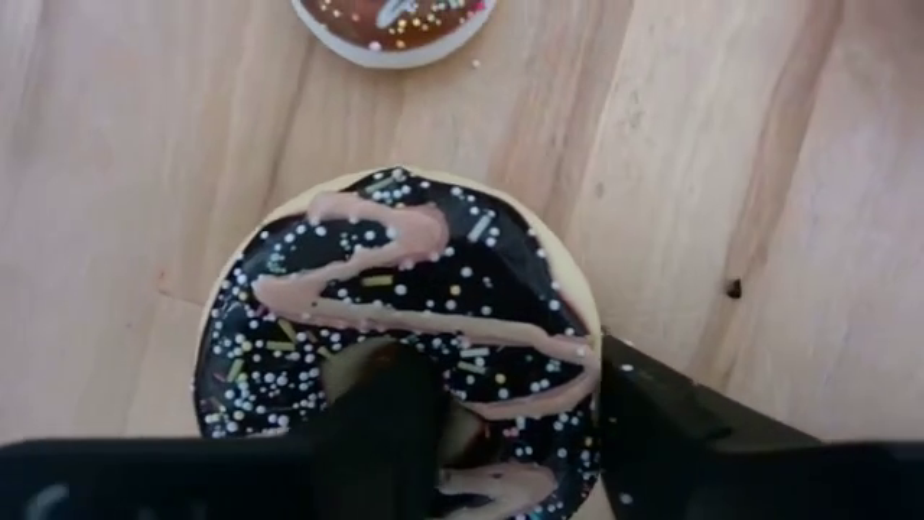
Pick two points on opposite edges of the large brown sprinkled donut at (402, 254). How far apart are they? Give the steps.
True size ≈ 6.7 cm
Edge pixels: (224, 269), (592, 394)
Size in the image = √((592 − 224)² + (394 − 269)²) = 389 px
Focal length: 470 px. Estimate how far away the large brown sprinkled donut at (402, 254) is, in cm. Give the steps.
Distance = focal length × true size / size in the image = 470 × 6.7 / 389 = 8.1 cm
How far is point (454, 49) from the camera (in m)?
0.102
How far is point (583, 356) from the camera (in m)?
0.079
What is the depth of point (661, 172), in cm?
10.3
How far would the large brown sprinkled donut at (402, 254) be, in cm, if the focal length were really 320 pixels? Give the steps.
Distance = focal length × true size / size in the image = 320 × 6.7 / 389 = 5.5 cm
